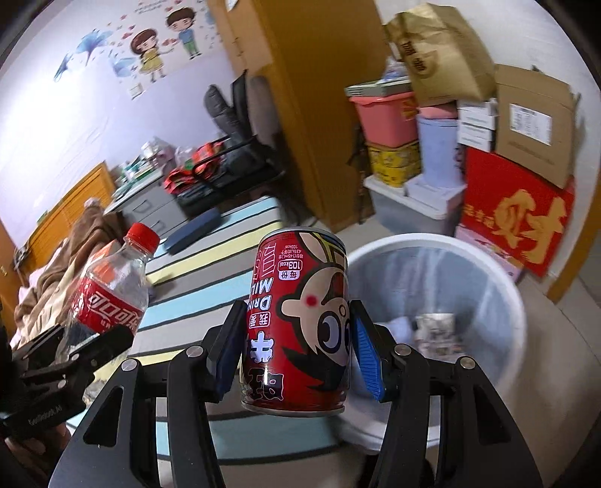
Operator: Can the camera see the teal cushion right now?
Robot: no
Operator: Locate a red milk-drink can and estimate the distance from the camera (centimetres).
Robot: <299, 319>, 8 cm
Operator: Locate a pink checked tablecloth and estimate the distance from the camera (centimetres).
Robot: pink checked tablecloth not visible
